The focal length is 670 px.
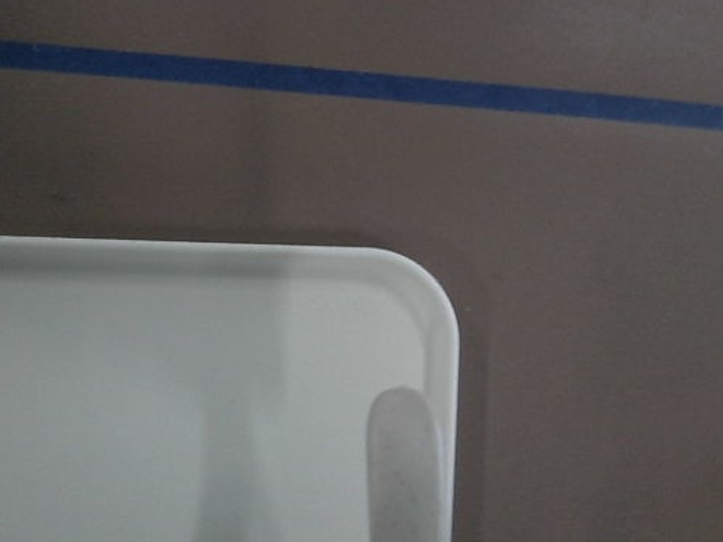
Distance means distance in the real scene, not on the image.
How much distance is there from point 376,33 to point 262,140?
0.06 meters

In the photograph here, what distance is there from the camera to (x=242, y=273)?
0.791 ft

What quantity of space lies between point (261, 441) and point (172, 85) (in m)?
0.13

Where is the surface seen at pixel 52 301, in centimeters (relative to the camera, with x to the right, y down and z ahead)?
(-10.8, 1.1, 23.6)

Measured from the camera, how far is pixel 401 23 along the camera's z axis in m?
0.25

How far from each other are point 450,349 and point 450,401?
0.061ft

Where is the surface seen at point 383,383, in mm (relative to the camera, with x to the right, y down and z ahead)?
(8, 40, 243)

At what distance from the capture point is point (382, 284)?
24.3 cm

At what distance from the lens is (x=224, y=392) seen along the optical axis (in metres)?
0.24

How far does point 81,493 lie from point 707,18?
0.29 m

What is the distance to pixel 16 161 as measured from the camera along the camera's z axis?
238mm

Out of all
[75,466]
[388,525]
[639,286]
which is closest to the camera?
[388,525]

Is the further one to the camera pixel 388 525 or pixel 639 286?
pixel 639 286

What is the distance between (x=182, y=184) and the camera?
0.24 meters

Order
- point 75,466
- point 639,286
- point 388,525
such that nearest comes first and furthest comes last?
point 388,525 → point 75,466 → point 639,286

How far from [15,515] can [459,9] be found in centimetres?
24.1

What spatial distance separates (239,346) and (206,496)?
53 mm

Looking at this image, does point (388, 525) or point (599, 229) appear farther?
point (599, 229)

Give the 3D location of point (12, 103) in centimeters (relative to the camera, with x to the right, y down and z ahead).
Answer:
(-12.5, -6.0, 23.9)

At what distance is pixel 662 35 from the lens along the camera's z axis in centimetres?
25.9

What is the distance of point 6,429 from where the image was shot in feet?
0.77

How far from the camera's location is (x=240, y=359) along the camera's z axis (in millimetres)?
240

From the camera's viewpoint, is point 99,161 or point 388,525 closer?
point 388,525
